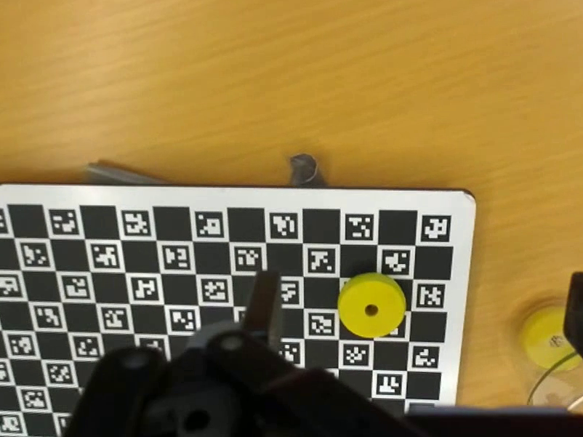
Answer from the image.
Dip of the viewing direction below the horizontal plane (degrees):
72
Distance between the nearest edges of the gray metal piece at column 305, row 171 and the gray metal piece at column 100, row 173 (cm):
6.9
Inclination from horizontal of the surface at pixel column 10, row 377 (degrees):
4
